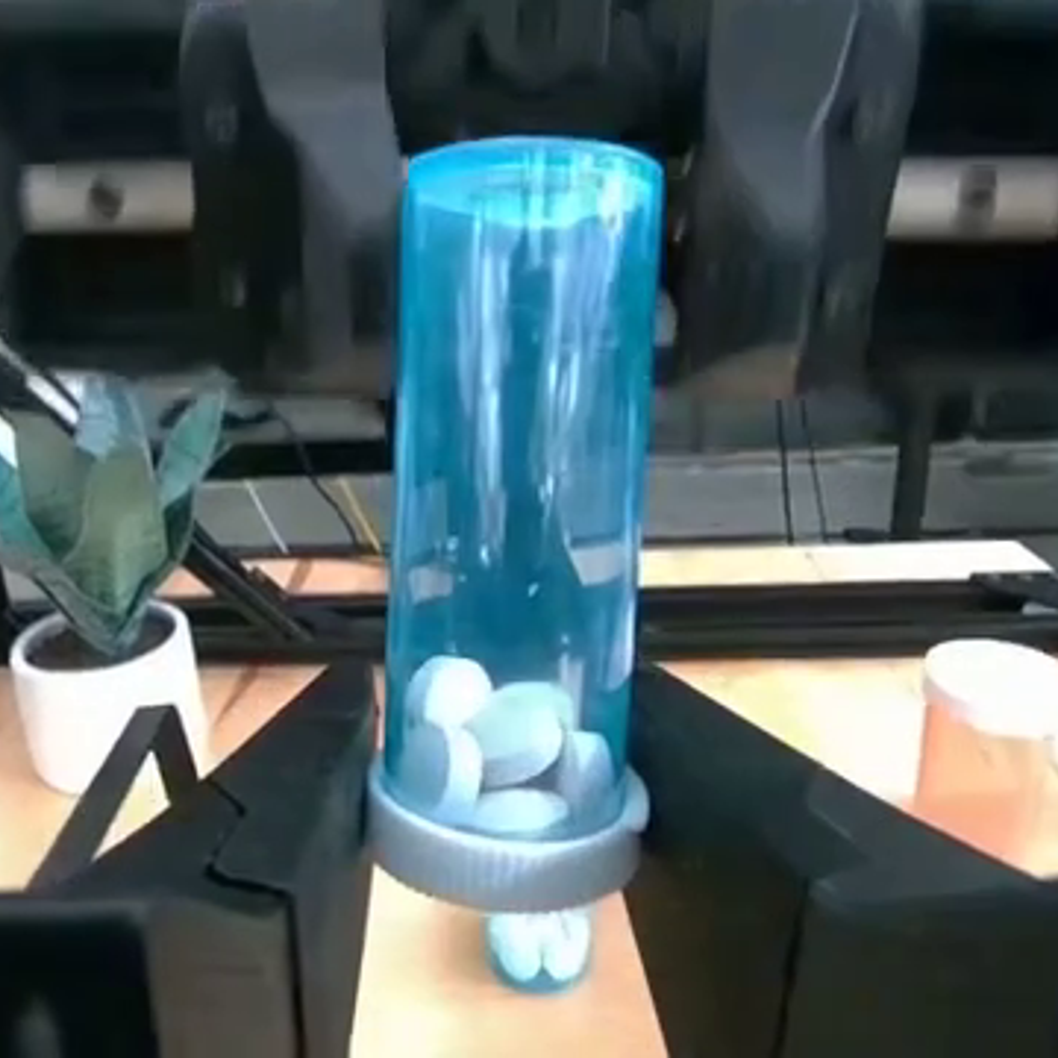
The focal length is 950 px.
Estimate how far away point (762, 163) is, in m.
0.122
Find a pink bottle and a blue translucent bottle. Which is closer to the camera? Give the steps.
Pink bottle: pixel (988, 721), depth ≈ 18.3 cm
Blue translucent bottle: pixel (518, 468), depth ≈ 8.2 cm
Comparison: 8.2 < 18.3
Closer: blue translucent bottle
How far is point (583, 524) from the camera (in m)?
0.083
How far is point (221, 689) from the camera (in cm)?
61.6
